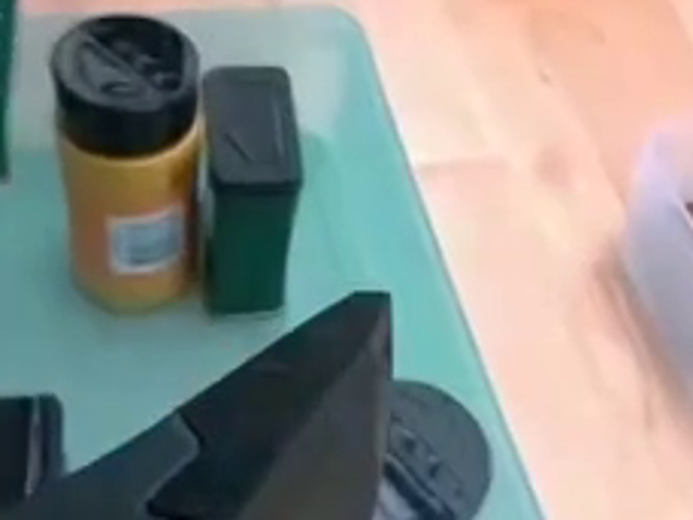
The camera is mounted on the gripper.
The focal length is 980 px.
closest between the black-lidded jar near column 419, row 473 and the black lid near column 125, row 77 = The black-lidded jar
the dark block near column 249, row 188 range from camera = 13.0 inches
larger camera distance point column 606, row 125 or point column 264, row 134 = Point column 606, row 125
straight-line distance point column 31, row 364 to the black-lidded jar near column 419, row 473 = 7.3 inches
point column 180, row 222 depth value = 14.1 inches
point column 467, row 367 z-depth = 15.4 inches
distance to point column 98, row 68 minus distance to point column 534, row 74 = -7.3 inches
